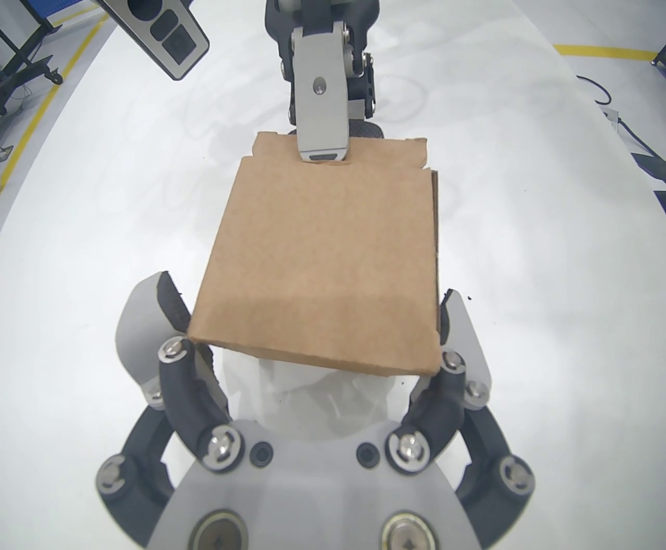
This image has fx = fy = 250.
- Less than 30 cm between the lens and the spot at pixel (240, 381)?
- yes
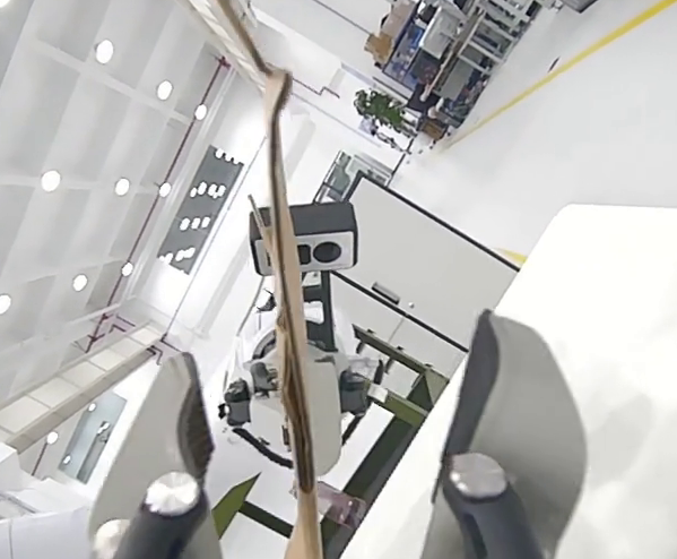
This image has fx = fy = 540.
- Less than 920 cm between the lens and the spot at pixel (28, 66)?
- yes
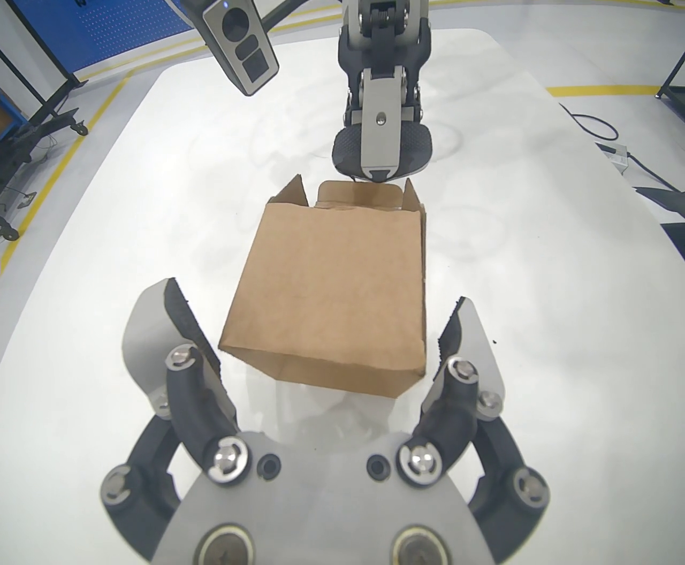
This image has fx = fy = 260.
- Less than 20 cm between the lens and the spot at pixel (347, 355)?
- yes
